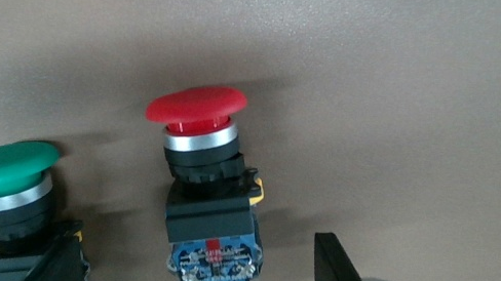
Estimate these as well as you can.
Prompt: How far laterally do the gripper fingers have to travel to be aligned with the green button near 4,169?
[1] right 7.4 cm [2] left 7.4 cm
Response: [2]

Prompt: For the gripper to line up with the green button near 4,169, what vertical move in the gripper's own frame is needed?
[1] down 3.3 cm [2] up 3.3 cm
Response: [2]

